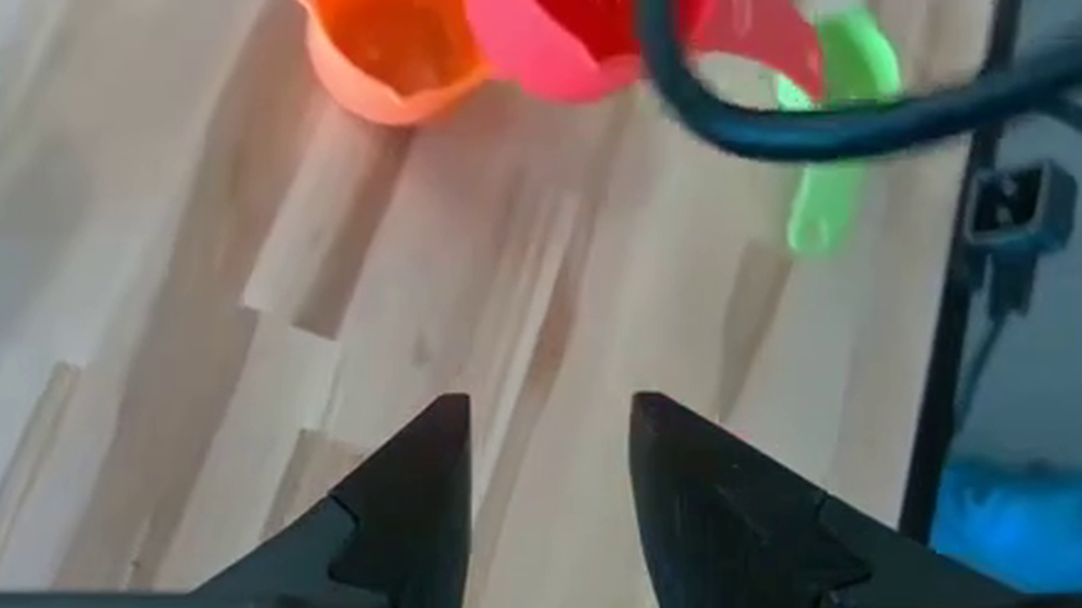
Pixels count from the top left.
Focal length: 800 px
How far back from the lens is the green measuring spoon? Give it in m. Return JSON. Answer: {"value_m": 0.441}
